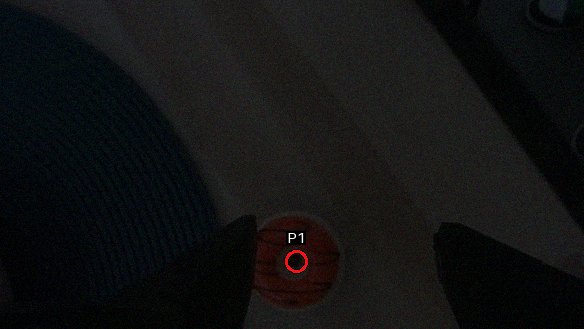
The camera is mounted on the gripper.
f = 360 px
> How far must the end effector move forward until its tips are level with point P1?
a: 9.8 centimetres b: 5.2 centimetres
b: 5.2 centimetres
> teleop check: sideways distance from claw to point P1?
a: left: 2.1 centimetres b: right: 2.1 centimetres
a: left: 2.1 centimetres
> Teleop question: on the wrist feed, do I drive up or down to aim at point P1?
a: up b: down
b: down
